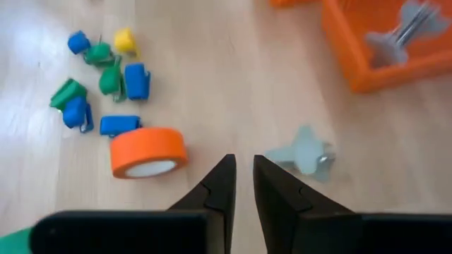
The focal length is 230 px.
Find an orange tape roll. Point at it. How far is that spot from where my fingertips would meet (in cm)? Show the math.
Where the fingertips would meet: pixel (247, 165), depth ≈ 10.9 cm
Orange tape roll: pixel (147, 152), depth ≈ 16.6 cm
Forward = object depth − fingertip depth = 16.6 − 10.9 = 5.7 cm
Right of the fingertips ≈ -6.7 cm
Down from the fingertips ≈ 0.0 cm
Distance = √(forward² + right² + down²) = √(5.7² + (-6.7)² + 0.0²) = 8.8 cm
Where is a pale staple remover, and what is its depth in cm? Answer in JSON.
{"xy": [304, 152], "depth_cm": 18.4}
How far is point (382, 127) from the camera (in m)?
0.20
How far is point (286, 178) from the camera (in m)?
0.08
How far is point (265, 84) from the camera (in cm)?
23.1
